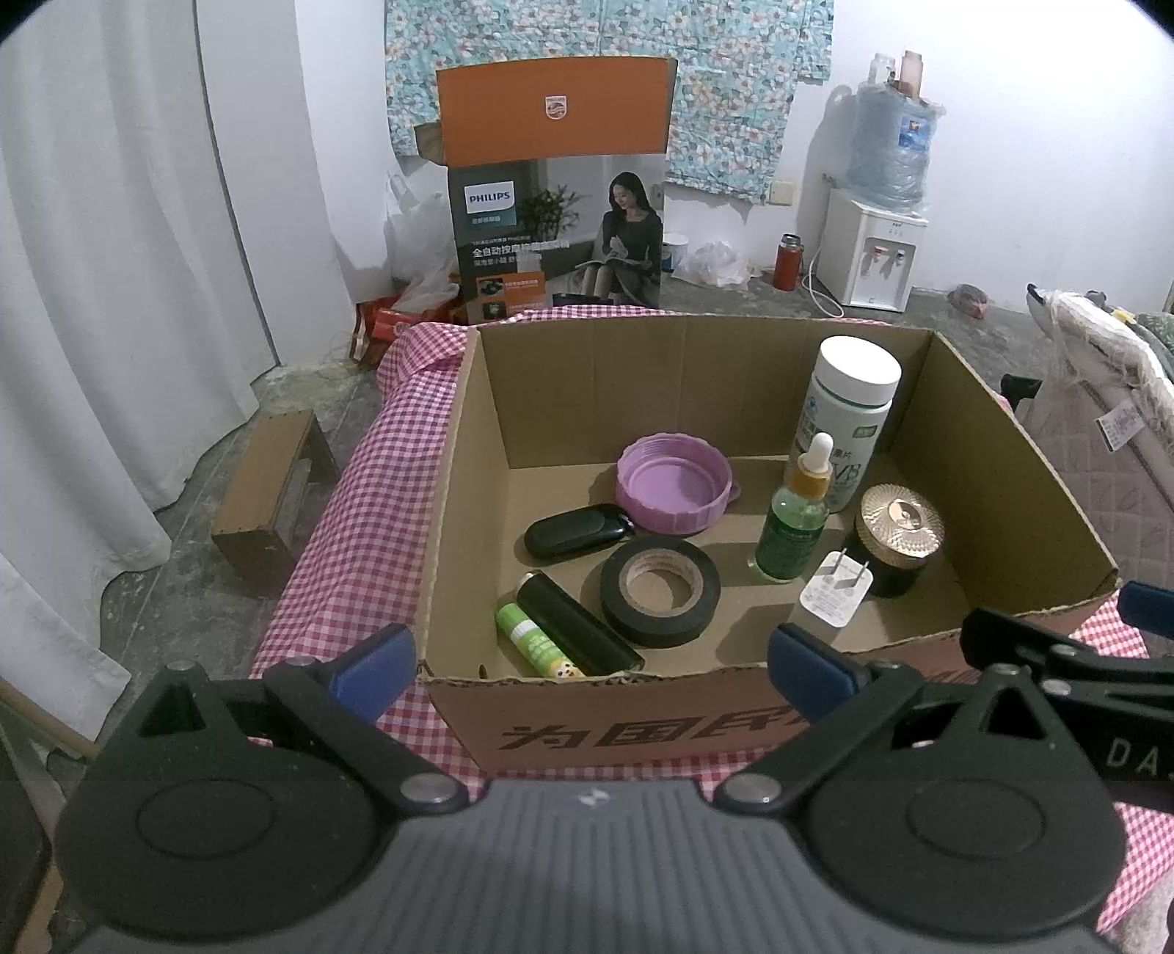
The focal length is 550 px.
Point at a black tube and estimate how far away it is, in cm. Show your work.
Pixel: (574, 623)
Edge pixels: (560, 648), (591, 613)
Span in pixels = √((591 − 560)² + (648 − 613)²) = 47 px
Real span ≈ 2.5 cm
Distance from the camera = focal length × real span / span in pixels = 550 × 2.5 / 47 = 29.3 cm
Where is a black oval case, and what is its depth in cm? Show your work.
Pixel: (581, 531)
Edge pixels: (524, 547), (628, 518)
Span in pixels = √((628 − 524)² + (547 − 518)²) = 108 px
Real span ≈ 6.5 cm
Distance from the camera = focal length × real span / span in pixels = 550 × 6.5 / 108 = 33.1 cm
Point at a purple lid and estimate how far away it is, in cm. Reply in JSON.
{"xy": [670, 489], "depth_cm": 36.3}
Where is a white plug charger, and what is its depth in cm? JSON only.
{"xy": [836, 598], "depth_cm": 24.9}
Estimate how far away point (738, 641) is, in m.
0.290
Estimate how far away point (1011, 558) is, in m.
0.253
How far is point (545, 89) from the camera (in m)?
0.811
